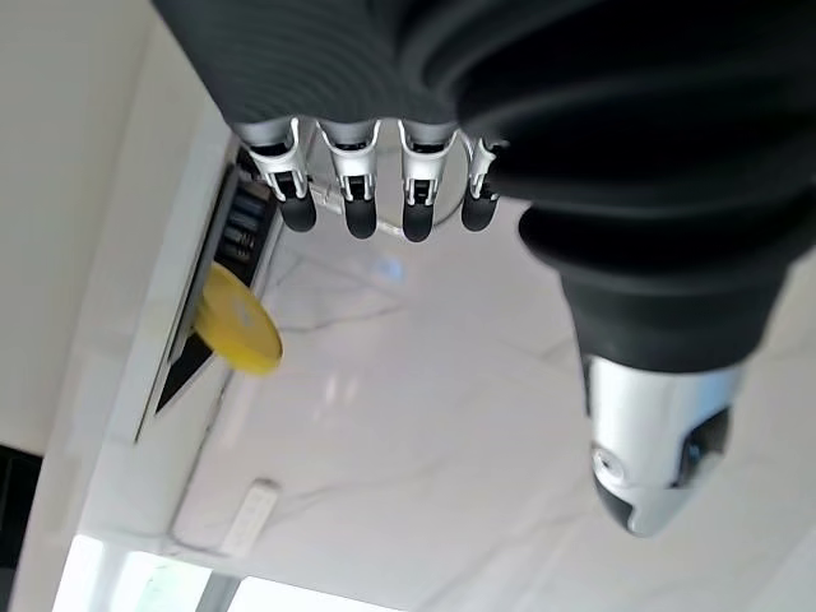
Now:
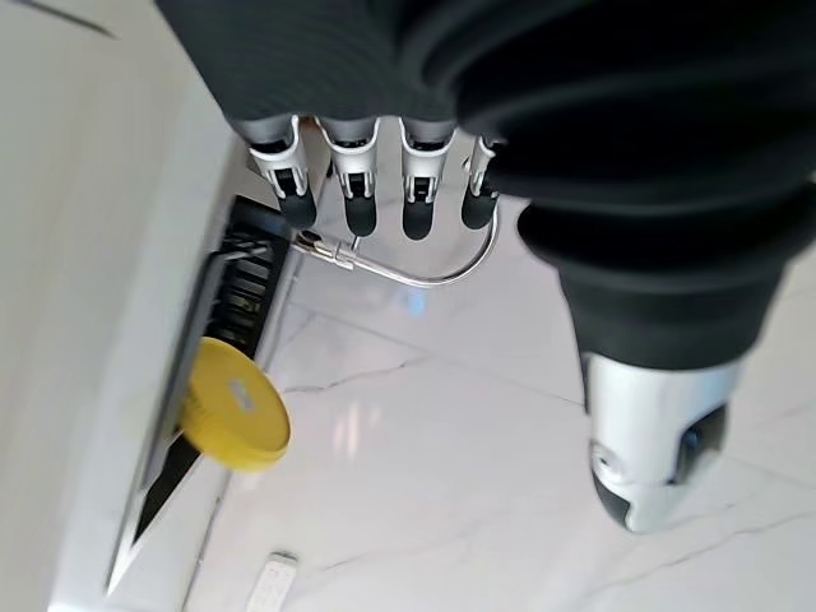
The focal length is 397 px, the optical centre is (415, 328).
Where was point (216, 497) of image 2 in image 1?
[205, 425]
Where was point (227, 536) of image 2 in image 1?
[215, 461]
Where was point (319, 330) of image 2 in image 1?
[307, 275]
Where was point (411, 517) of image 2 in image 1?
[384, 452]
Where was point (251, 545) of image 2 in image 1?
[237, 471]
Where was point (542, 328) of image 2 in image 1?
[513, 286]
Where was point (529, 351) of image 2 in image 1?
[500, 306]
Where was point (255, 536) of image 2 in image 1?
[241, 463]
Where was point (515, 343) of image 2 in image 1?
[488, 298]
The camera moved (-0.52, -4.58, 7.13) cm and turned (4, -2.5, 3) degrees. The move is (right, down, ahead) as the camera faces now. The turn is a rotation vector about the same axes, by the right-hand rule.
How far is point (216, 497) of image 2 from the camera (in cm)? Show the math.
In image 1: (205, 425)
Lens distortion: small
Corrected for the turn = (205, 425) rotated by (-4, 2.5, -3) degrees = (229, 463)
Shift in y = 463 - 497 = -34 px
Pixels from centre = 463 - 328 = 135 px
Depth = (focal length * move down - pixels from centre * move ahead) / shift = (397 * (-4.58) - 135 * 7.13) / (-34) = (-1818.26 - 962.55) / (-34) = -2780.81 / (-34) = 81.8 cm
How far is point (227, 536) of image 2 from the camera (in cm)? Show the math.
In image 1: (215, 461)
Lens distortion: small
Corrected for the turn = (215, 461) rotated by (-4, 2.5, -3) degrees = (239, 500)
Shift in y = 500 - 536 = -36 px
Pixels from centre = 500 - 328 = 172 px
Depth = (focal length * move down - pixels from centre * move ahead) / shift = (397 * (-4.58) - 172 * 7.13) / (-36) = (-1818.26 - 1226.36) / (-36) = -3044.62 / (-36) = 84.6 cm
